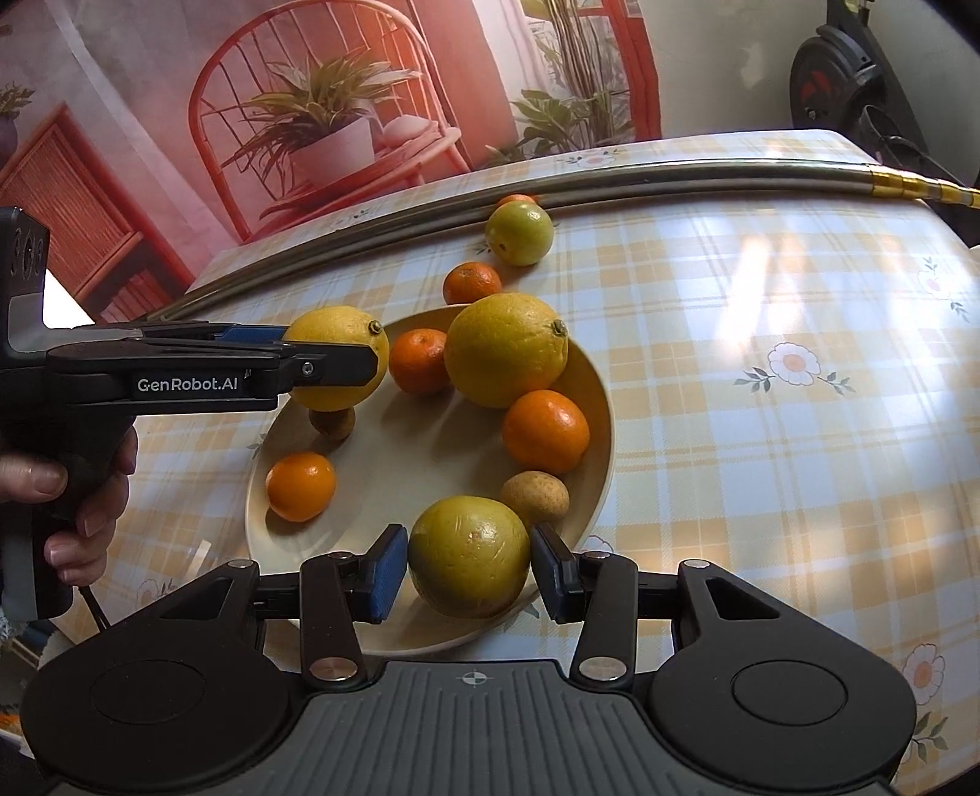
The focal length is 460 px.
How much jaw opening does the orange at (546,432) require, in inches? 1.5 in.
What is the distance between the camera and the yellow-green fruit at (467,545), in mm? 121 mm.
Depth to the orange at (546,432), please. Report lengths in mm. 187 mm.
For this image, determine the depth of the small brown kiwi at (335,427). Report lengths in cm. 24.7 cm.
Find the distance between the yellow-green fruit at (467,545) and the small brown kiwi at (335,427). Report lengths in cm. 14.9 cm.
